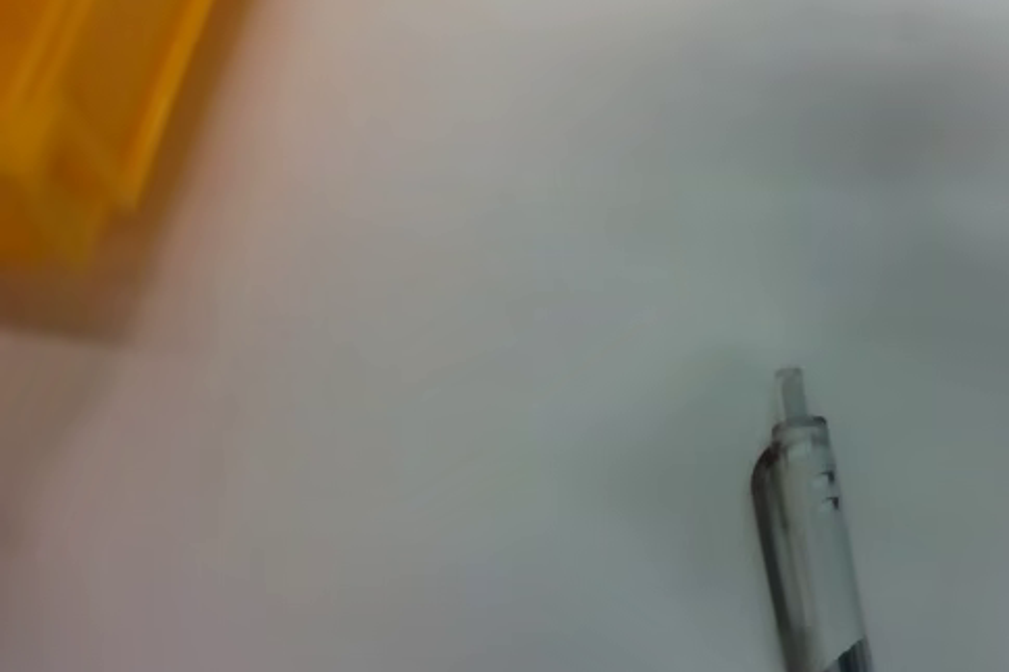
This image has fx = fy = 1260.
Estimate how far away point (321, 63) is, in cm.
28.0
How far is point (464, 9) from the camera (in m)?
0.288
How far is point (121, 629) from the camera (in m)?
0.226
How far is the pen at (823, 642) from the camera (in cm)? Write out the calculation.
Real span: about 1.6 cm
Opposite edges: (781, 650), (867, 634)
Span in pixels = sqrt((867 - 781)^2 + (650 - 634)^2) = 87 px
Distance from the camera = focal length * real span / span in pixels = 1260 * 1.6 / 87 = 23.2 cm
